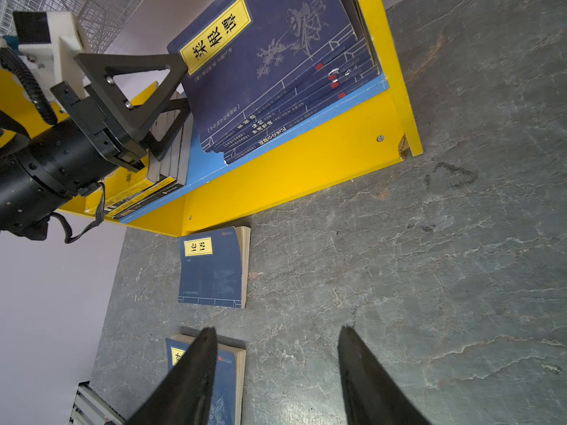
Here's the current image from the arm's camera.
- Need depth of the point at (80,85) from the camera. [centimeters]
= 18.4
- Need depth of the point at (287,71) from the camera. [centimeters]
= 20.3
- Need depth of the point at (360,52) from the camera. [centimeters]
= 19.0
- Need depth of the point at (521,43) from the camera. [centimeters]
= 27.7
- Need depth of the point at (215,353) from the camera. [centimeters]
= 9.6
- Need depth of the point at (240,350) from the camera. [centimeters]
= 38.1
